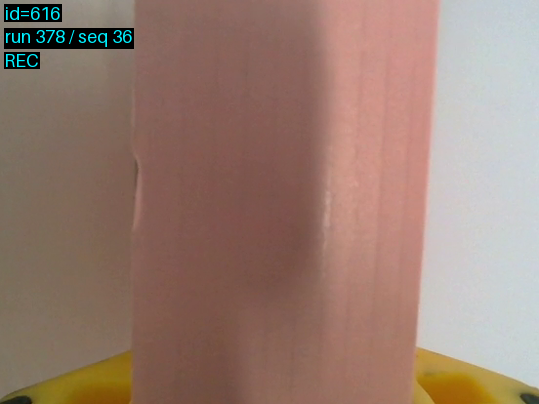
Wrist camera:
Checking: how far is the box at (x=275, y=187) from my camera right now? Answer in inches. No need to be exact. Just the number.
2
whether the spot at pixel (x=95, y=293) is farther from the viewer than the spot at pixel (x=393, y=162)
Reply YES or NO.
YES.
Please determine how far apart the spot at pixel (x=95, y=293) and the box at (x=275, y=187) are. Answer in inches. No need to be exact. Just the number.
3
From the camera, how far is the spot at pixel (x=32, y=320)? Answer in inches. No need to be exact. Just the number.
4
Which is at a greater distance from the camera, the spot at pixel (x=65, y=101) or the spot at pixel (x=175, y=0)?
spot at pixel (x=65, y=101)
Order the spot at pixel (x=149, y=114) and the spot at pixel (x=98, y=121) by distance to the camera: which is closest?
spot at pixel (x=149, y=114)
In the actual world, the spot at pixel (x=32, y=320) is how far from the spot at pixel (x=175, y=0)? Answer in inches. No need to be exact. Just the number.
4
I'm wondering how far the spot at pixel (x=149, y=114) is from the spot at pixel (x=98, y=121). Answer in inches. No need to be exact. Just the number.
3
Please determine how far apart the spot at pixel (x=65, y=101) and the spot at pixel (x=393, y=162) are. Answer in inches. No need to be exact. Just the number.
3
